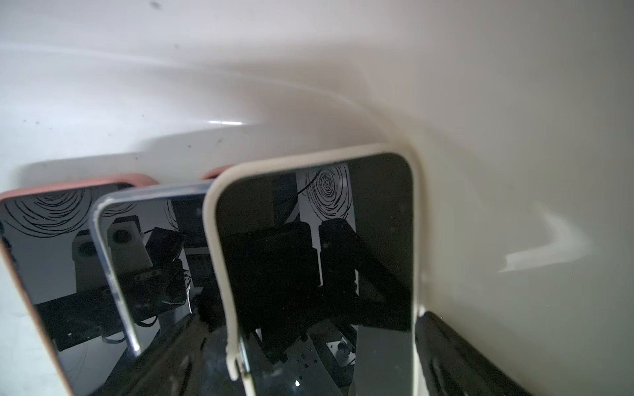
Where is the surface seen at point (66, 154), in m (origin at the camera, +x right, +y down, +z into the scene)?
(-0.106, -0.017, 0.096)

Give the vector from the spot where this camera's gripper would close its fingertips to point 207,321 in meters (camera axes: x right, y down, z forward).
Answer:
(-0.046, 0.000, 0.002)

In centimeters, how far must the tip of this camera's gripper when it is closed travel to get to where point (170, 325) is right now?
6.6

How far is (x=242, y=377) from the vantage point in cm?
8.0

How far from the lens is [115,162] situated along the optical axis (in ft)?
0.32

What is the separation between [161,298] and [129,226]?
0.03 meters

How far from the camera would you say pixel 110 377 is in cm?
11.3

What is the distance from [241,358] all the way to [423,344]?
74mm

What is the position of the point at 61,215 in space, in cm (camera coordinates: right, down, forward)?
(-10.4, 0.7, 9.3)

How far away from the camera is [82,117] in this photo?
89mm

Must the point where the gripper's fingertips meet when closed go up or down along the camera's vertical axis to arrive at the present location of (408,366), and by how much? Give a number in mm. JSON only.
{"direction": "down", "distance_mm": 21}

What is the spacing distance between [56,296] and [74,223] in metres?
0.04

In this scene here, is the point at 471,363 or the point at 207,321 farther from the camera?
the point at 207,321

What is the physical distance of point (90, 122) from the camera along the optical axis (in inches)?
3.56

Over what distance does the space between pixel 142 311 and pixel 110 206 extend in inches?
1.79

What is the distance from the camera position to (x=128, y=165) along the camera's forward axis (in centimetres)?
9.9

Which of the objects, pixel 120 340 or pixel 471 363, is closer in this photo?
pixel 471 363

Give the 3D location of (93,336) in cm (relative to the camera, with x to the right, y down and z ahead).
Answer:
(-10.4, 6.2, 10.6)

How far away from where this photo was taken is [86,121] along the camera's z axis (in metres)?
0.09

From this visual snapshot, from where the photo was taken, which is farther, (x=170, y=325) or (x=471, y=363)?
(x=170, y=325)

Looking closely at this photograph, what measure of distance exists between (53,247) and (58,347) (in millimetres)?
52

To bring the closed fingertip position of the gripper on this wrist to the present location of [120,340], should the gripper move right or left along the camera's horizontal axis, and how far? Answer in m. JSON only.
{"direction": "left", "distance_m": 0.091}

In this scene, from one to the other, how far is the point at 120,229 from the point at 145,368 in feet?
0.17

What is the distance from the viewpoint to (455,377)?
74 mm

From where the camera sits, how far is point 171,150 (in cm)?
9.7
